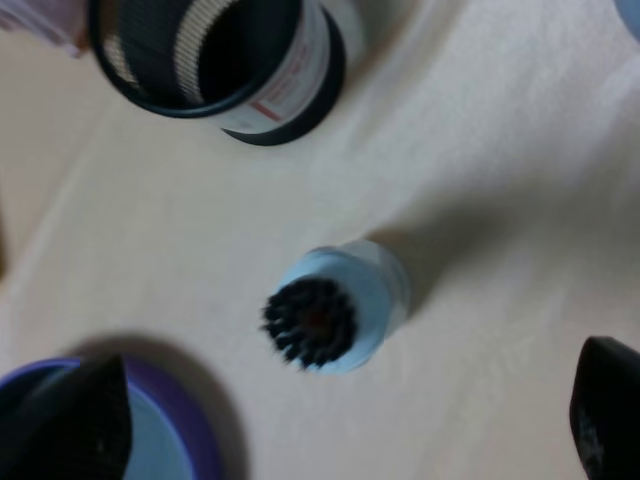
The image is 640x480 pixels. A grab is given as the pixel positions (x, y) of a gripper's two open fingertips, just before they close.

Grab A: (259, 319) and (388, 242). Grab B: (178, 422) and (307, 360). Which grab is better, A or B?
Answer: A

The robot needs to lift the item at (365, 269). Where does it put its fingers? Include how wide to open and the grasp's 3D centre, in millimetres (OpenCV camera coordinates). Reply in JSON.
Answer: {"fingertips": [[271, 343], [405, 268]], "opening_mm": 51, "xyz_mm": [6, 23, 197]}

